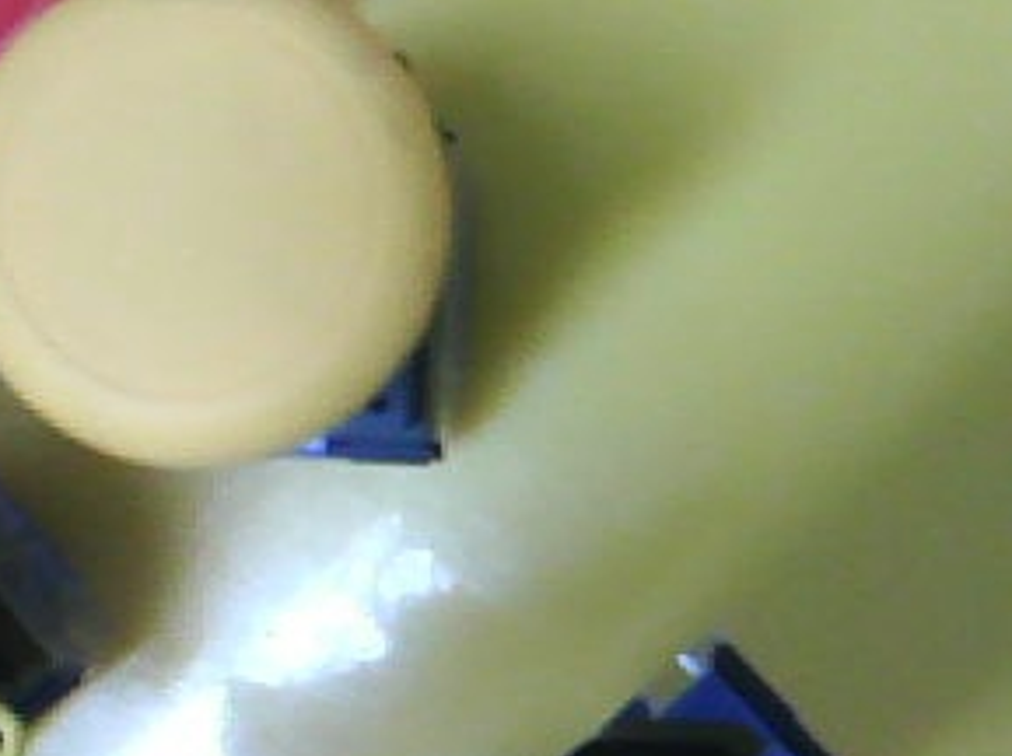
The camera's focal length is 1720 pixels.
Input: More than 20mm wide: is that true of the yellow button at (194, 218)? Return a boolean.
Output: true
